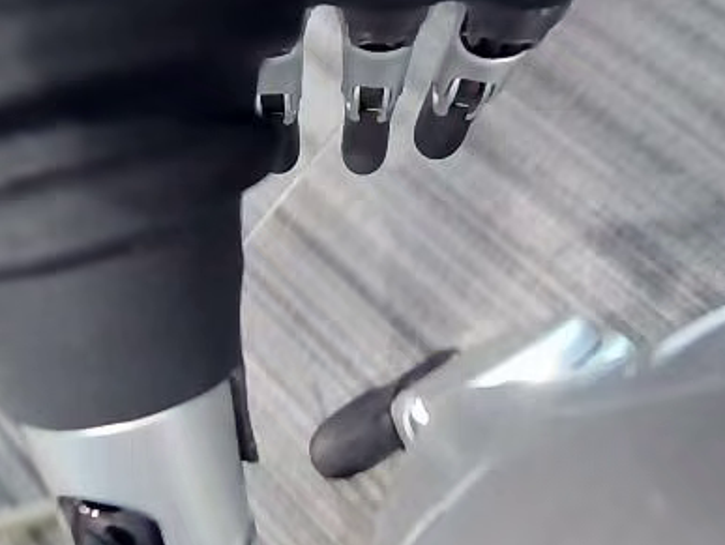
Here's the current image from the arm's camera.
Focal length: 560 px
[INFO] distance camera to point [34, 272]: 0.055 m
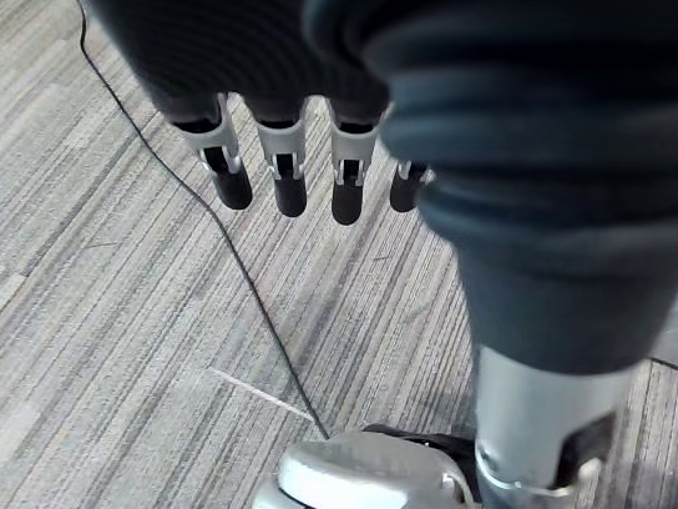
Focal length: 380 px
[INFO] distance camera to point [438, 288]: 0.561 m
